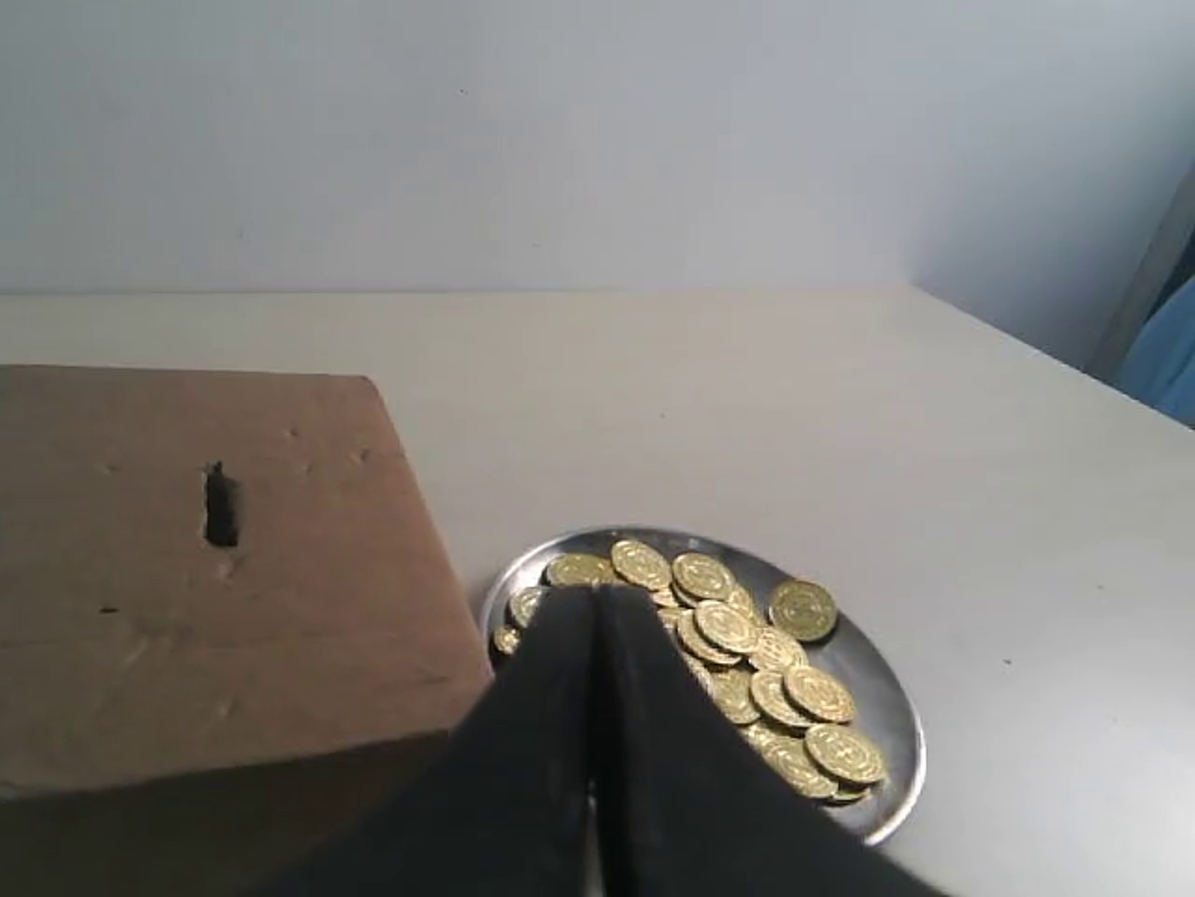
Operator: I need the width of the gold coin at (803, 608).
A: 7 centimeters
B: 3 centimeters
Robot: B
